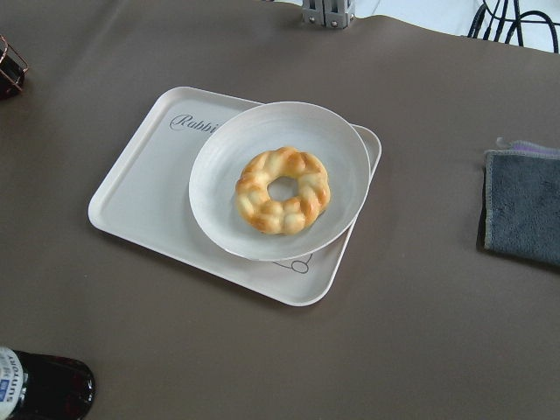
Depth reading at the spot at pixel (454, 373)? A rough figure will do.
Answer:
35 centimeters
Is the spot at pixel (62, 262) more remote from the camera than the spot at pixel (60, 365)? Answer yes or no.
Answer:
yes
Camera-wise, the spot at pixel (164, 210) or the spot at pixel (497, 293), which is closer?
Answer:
the spot at pixel (497, 293)
